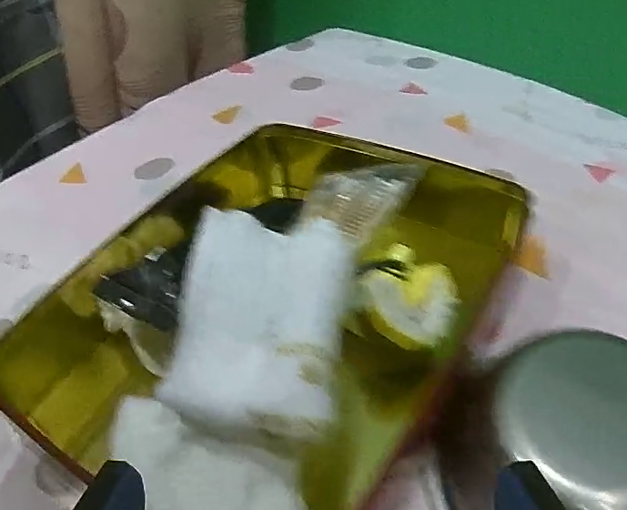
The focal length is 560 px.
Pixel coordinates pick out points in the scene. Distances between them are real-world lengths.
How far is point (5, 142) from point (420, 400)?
2.471 feet

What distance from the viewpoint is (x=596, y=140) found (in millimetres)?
416

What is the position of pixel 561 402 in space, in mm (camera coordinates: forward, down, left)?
(189, 53, -93)

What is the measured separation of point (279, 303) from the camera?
0.192 meters

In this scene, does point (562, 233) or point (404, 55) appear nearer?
point (562, 233)

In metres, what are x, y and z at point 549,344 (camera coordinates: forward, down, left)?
(0.211, 0.035, -0.096)

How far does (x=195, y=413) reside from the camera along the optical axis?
18.5 cm

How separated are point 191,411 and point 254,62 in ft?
1.511

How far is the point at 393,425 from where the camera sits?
232 millimetres

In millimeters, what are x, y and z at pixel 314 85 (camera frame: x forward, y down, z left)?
(513, -161, -1)

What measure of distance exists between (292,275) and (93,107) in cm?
49.9

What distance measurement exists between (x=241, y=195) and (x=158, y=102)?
0.723 ft

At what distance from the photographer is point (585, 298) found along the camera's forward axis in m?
0.283

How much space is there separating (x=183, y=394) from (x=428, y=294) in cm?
11.6

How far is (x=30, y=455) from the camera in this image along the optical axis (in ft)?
0.748

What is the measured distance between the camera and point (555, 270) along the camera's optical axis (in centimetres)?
30.1

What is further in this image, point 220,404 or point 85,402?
point 85,402

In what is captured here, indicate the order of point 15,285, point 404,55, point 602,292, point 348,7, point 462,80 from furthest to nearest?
point 348,7, point 404,55, point 462,80, point 15,285, point 602,292

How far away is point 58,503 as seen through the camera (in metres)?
0.209

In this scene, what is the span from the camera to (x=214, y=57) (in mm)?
685

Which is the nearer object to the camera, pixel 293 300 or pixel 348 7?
pixel 293 300

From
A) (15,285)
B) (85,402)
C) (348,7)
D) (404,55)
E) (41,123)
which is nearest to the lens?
(85,402)

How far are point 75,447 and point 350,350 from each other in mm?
139
